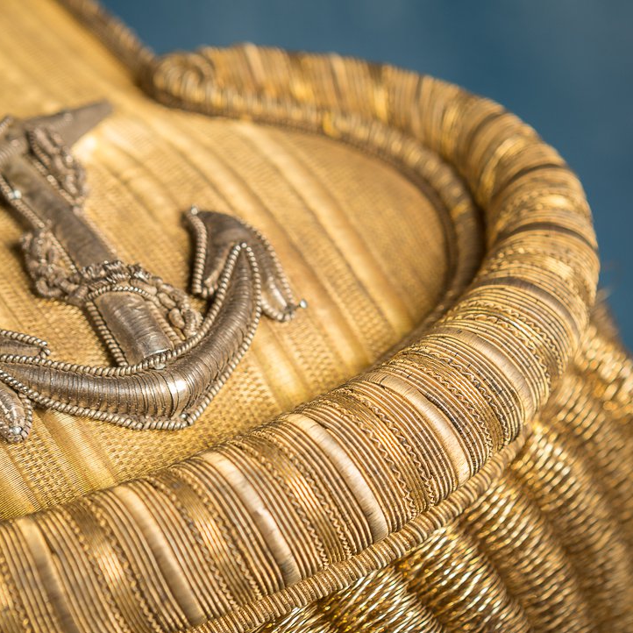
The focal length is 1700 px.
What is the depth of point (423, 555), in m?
0.178
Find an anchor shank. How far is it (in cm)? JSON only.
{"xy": [54, 214], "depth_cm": 19.4}
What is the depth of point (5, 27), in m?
0.233
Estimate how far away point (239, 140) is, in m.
0.218
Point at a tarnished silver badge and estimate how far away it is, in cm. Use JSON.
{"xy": [95, 284], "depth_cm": 18.5}
